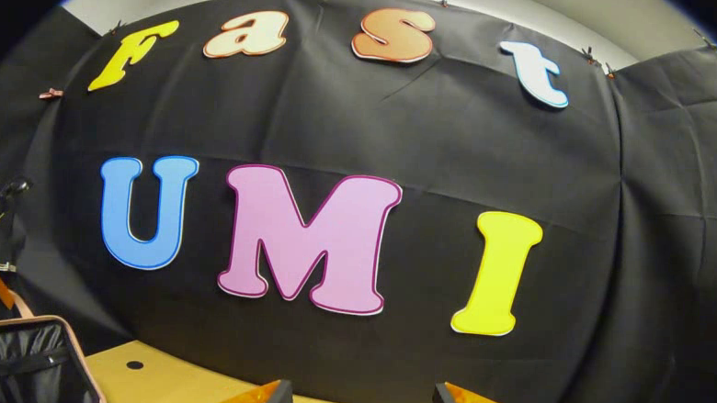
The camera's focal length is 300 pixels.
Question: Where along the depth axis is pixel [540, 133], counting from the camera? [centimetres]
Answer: 61.5 centimetres

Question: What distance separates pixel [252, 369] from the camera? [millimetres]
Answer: 572 millimetres

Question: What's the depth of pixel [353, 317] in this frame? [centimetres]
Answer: 56.1 centimetres

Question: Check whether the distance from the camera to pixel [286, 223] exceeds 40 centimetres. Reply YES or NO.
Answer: YES

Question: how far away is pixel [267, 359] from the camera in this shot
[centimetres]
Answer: 56.8 centimetres

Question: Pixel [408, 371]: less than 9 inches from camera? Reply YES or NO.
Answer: NO

